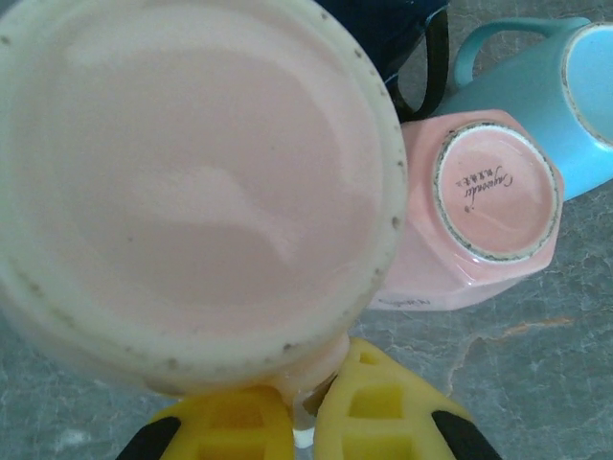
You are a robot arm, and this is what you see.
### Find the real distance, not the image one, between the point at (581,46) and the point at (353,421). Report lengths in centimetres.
Approx. 17.0 centimetres

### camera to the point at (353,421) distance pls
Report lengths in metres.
Approx. 0.061 metres

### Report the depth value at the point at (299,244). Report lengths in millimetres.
Approx. 66 millimetres

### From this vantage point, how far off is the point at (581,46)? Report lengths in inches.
Approx. 5.8 inches

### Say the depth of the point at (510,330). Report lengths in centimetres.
Approx. 23.8 centimetres

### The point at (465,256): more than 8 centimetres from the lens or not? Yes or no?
Yes

